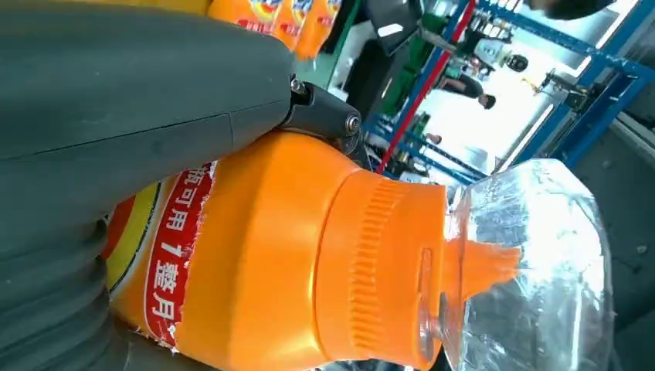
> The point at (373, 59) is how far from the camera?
Close to 0.940 metres.
